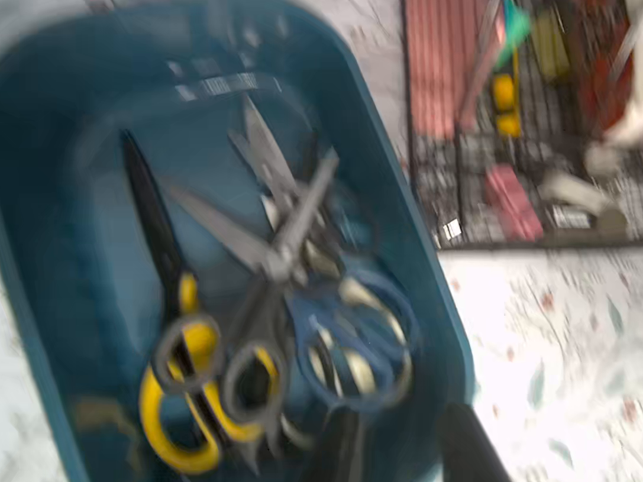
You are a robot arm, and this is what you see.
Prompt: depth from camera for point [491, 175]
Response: approximately 25.5 centimeters

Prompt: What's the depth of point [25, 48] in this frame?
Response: approximately 18.4 centimeters

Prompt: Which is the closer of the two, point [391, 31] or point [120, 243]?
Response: point [120, 243]

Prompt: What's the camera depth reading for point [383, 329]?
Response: approximately 24.5 centimeters

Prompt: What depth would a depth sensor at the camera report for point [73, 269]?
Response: approximately 21.3 centimeters

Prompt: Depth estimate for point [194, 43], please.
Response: approximately 22.4 centimeters

